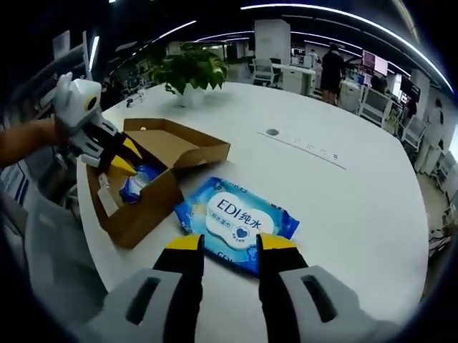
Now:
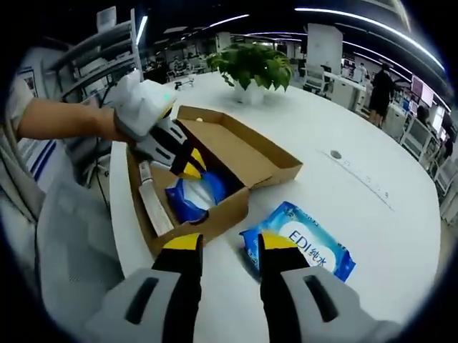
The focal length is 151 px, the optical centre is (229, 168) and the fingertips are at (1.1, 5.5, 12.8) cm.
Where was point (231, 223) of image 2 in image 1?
[169, 204]
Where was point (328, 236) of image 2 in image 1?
[259, 199]
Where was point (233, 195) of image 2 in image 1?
[158, 177]
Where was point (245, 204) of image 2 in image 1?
[175, 185]
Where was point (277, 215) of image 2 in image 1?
[205, 190]
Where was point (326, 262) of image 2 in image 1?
[261, 224]
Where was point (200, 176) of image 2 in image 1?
[133, 168]
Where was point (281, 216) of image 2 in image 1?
[210, 191]
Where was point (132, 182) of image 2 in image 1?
[91, 189]
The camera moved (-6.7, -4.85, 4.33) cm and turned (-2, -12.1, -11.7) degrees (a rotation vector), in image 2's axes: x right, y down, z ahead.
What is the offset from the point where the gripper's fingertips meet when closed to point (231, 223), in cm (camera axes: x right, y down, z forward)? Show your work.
In image 1: (169, 204)
Lens distortion: small
With the camera's turn undone = (169, 204) rotated by (2, 12.1, 11.7) degrees = (199, 188)
Parallax in y = 188 - 223 = -35 px
Pixels from centre = 188 - 168 = 20 px
Depth = (focal length * move down - pixels from centre * move ahead) / parallax = (151 * (-4.85) - 20 * 4.33) / (-35) = (-732.35 - 86.6) / (-35) = -818.95 / (-35) = 23.4 cm
Right of the camera ≈ 0.3 cm
Down from the camera ≈ 8.9 cm
Offset = (right, down, depth) - fingertips = (0.3, 8.9, 23.4) - (1.1, 5.5, 12.8) = (-0.8, 3.4, 10.6) cm
Between the fingers? no
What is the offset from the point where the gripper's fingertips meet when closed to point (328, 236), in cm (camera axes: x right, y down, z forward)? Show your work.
In image 1: (259, 199)
Lens distortion: too large to triangulate
Depth ≈ 17.9 cm
Right of the camera ≈ 15.4 cm
Down from the camera ≈ 10.4 cm
Offset = (right, down, depth) - fingertips = (15.4, 10.4, 17.9) - (1.1, 5.5, 12.8) = (14.3, 4.9, 5.1) cm
Between the fingers? no
